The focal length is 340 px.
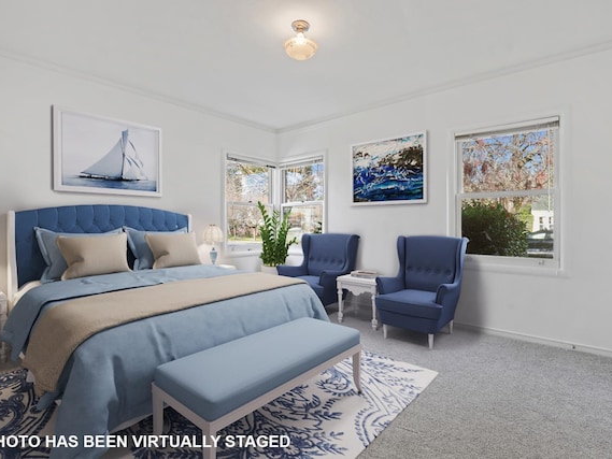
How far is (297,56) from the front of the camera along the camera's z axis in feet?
8.80

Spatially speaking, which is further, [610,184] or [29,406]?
[610,184]

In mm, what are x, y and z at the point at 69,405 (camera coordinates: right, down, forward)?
(-1111, 830, 1634)

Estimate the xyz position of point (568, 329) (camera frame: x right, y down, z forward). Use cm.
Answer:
(246, 94, 310)

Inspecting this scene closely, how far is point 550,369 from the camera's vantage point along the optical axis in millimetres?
2697

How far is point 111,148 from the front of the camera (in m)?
3.82

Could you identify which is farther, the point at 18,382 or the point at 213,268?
the point at 213,268

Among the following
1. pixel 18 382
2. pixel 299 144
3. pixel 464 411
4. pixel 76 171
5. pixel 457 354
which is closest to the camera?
pixel 464 411

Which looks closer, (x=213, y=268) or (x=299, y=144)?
(x=213, y=268)

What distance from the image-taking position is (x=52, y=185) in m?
3.43

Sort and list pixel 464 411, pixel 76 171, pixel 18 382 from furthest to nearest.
pixel 76 171
pixel 18 382
pixel 464 411

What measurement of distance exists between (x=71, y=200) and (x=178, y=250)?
1.18m

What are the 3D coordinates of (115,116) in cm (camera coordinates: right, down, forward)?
(-211, -126, 385)

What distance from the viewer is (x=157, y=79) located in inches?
146

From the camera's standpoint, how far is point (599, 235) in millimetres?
2942

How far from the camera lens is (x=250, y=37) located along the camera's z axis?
2.84m

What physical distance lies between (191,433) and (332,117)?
418 cm

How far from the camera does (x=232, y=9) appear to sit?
2465 mm

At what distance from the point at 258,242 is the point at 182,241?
184 cm

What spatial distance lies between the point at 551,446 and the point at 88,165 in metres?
4.46

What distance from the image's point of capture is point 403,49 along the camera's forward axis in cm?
301

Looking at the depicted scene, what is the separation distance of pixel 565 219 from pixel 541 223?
0.25m

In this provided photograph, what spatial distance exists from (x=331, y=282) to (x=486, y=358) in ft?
6.18
